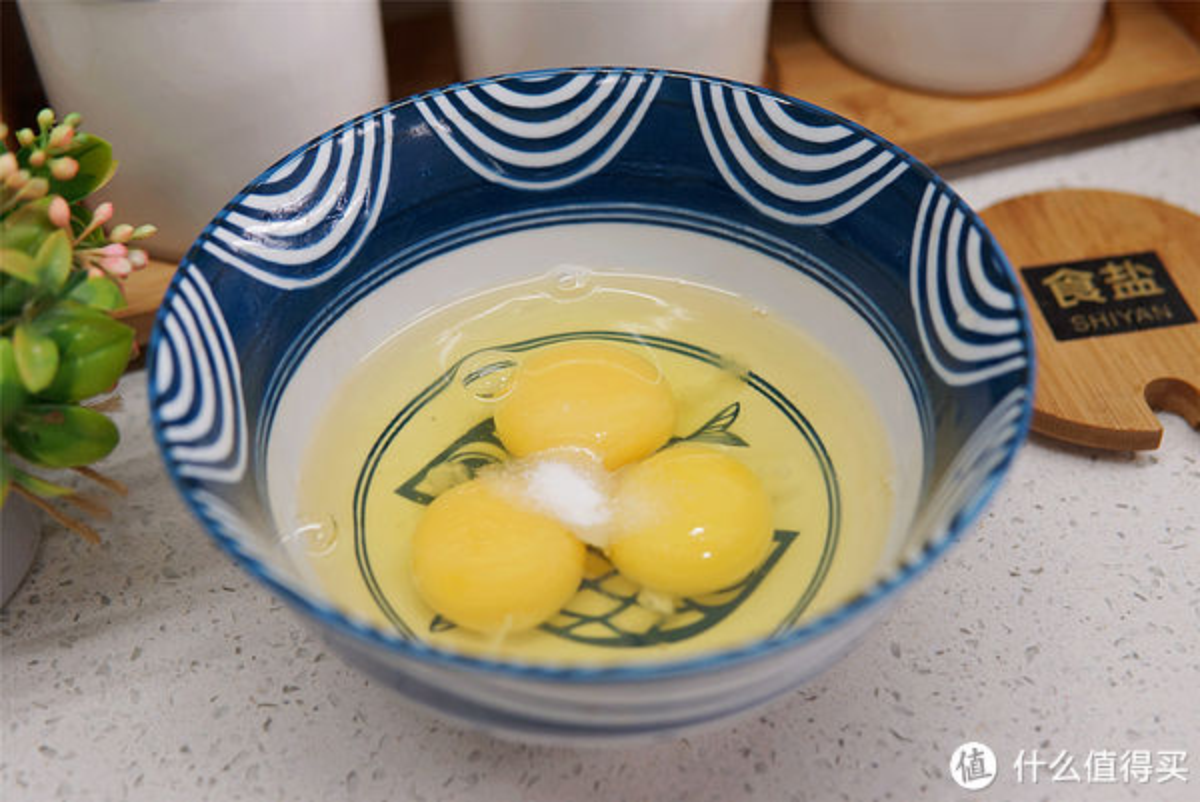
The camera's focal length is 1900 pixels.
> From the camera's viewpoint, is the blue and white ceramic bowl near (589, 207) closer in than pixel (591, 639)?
No.
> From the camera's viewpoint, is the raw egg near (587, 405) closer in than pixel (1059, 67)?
Yes.
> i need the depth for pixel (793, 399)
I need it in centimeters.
Roughly 41.6 cm.
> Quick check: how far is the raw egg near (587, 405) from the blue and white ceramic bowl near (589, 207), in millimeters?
Roughly 53 mm.
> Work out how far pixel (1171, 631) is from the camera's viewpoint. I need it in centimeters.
Roughly 41.3 cm.
